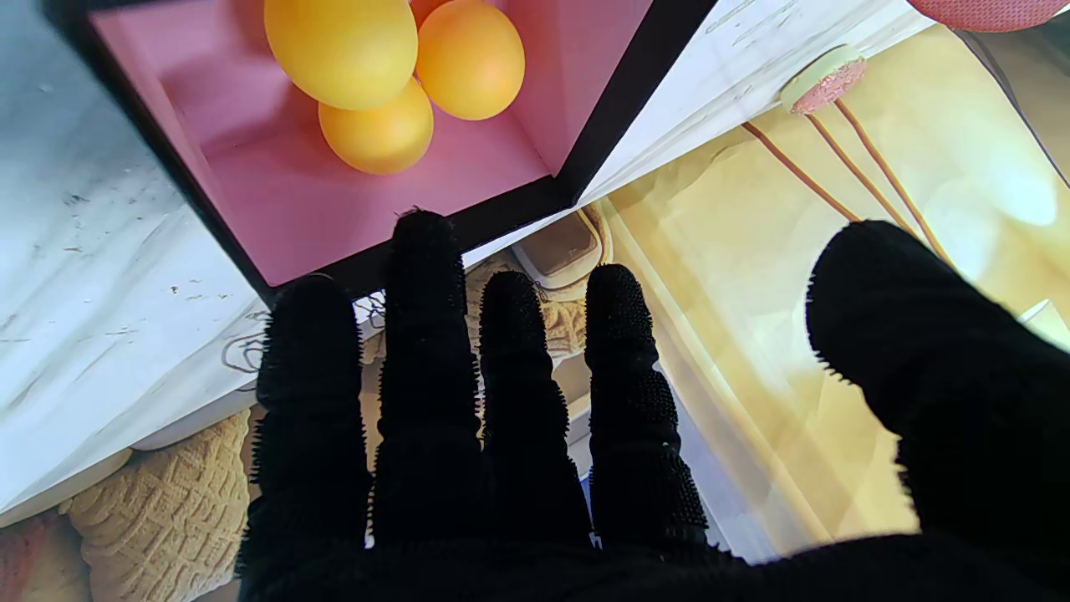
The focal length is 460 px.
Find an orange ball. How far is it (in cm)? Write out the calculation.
Location: (377, 136)
Edge pixels: (330, 146), (432, 117)
Span in the image = √((432 - 330)² + (146 - 117)²) = 106 px
True span ≈ 3.7 cm
Distance = focal length · true span / span in the image = 460 · 3.7 / 106 = 16.1 cm
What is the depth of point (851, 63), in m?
0.495
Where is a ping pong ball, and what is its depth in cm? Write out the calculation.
Location: (343, 40)
Edge pixels: (274, 55), (416, 55)
Span in the image = 416 - 274 = 142 px
True span ≈ 3.7 cm
Distance = focal length · true span / span in the image = 460 · 3.7 / 142 = 12.0 cm
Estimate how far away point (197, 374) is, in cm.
34.3
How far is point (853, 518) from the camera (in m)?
0.500
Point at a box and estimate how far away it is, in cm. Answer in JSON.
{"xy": [298, 214], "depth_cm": 16.6}
